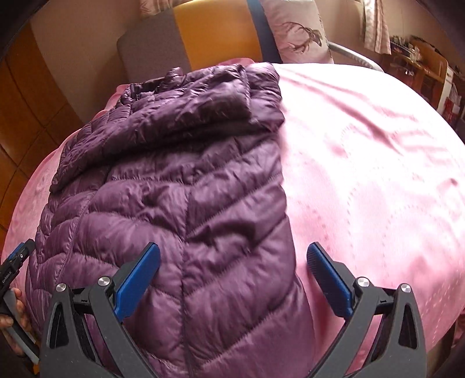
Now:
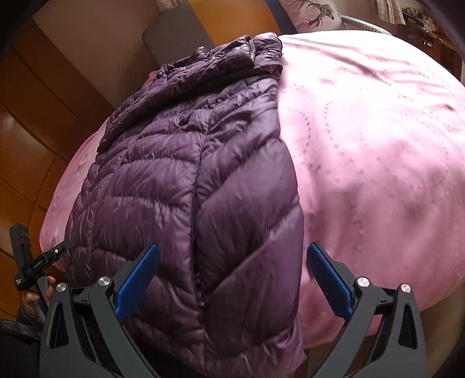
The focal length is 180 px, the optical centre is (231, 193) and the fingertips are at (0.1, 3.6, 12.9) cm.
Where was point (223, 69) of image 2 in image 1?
[206, 116]
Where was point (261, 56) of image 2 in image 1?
[259, 101]
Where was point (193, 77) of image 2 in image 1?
[164, 122]
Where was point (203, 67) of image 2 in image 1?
[177, 107]
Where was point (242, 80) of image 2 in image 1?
[232, 140]
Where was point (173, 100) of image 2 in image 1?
[135, 149]
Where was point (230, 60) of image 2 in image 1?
[218, 104]
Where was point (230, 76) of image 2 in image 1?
[214, 128]
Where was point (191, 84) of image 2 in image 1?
[159, 132]
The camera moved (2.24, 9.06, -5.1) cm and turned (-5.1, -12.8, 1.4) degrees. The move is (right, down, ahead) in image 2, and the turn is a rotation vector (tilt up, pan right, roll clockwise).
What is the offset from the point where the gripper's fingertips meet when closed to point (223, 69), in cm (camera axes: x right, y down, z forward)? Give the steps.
Same point in image 1: (206, 116)
Lens distortion: too large to triangulate
Depth: about 22.2 cm
Right of the camera: about -1.2 cm
Down from the camera: about -18.7 cm
From the fingertips = (right, down, depth) - fingertips = (-1.2, -18.7, 22.2) - (0.1, 3.6, 12.9) = (-1.3, -22.3, 9.3) cm
If I closed now, would that point be between the fingertips? no
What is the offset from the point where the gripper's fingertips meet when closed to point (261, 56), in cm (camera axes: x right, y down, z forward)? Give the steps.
Same point in image 1: (259, 101)
Lens distortion: too large to triangulate
Depth: about 21.4 cm
Right of the camera: about 4.7 cm
Down from the camera: about -21.3 cm
From the fingertips = (right, down, depth) - fingertips = (4.7, -21.3, 21.4) - (0.1, 3.6, 12.9) = (4.6, -24.9, 8.5) cm
If I closed now, would that point be between the fingertips? no
